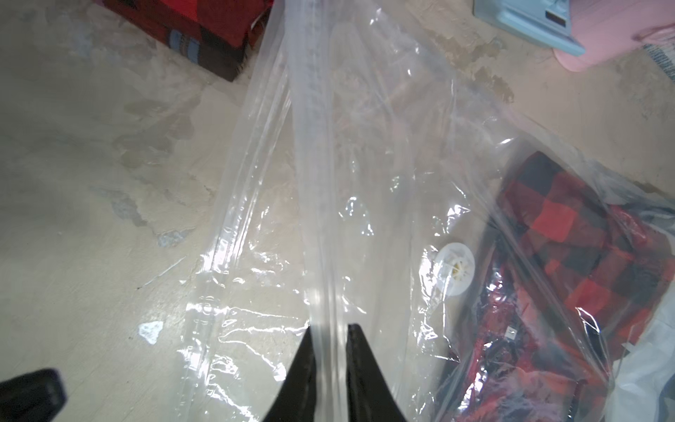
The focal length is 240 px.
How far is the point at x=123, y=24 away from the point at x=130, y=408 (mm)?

278

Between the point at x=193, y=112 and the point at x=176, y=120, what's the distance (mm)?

14

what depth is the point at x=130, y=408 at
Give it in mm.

187

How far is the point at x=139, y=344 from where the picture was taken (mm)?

188

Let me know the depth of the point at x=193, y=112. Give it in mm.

194

